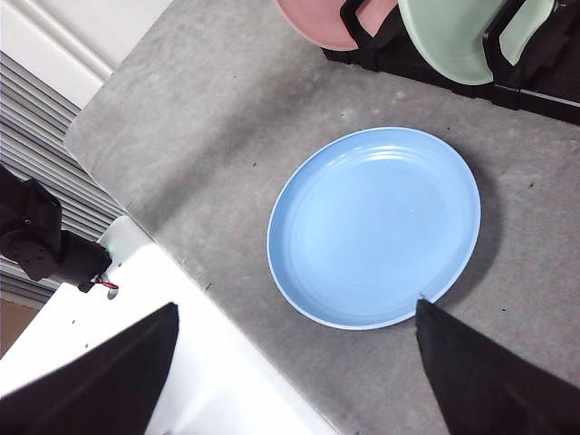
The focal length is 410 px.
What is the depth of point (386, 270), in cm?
35.6
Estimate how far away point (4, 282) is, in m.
1.443
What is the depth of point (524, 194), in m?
0.337
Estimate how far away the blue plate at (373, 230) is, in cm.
35.9
